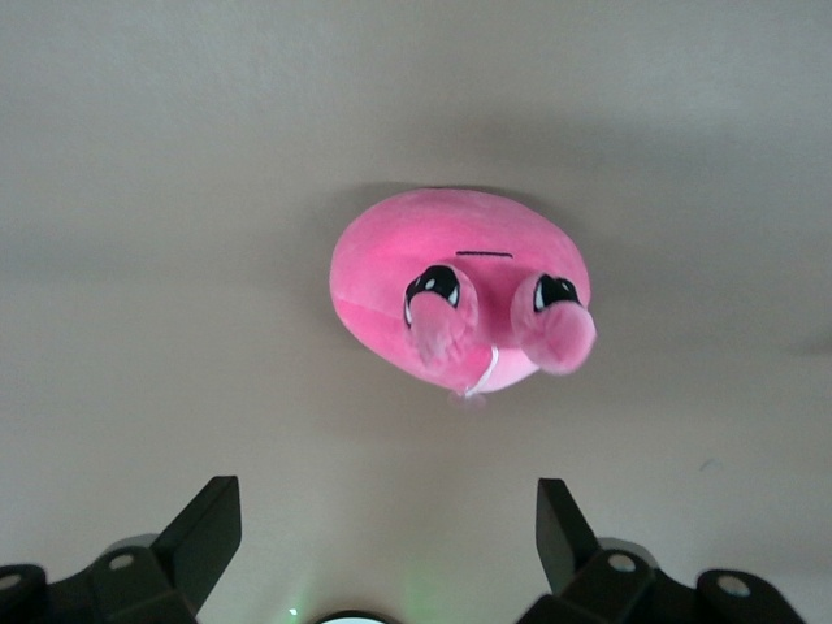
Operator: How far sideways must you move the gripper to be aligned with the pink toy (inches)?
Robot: 1.2 right
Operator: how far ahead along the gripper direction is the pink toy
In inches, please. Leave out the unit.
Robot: 4.9
